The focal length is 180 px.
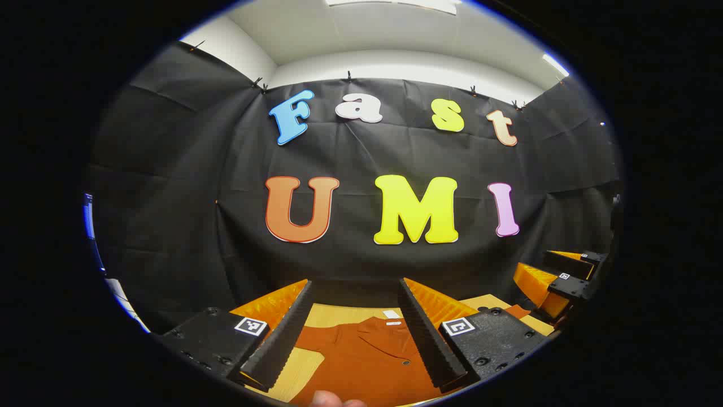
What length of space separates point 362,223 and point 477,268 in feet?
1.852

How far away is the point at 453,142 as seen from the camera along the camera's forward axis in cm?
69.6

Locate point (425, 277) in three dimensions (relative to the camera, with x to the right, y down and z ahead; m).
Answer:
(0.266, 0.318, 0.645)

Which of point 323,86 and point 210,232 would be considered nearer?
point 210,232

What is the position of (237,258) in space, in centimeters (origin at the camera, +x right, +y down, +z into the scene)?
(-54.9, 26.0, 64.7)

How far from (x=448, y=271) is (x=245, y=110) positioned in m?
1.302

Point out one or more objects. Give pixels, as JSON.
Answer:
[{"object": "light wooden table", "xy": [299, 370]}, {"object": "rust-orange shirt", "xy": [367, 356]}, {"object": "black cloth wall", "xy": [186, 215]}]

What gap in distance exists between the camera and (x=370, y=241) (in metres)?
0.659

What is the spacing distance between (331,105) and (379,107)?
0.743ft

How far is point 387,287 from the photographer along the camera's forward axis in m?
0.653

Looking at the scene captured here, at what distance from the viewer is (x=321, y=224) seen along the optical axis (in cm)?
66.7

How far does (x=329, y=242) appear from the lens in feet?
2.167

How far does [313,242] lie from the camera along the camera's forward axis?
66.2 centimetres

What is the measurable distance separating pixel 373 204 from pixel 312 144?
0.380 meters

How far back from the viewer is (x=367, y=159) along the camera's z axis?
0.691 meters

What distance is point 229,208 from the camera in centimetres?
63.7
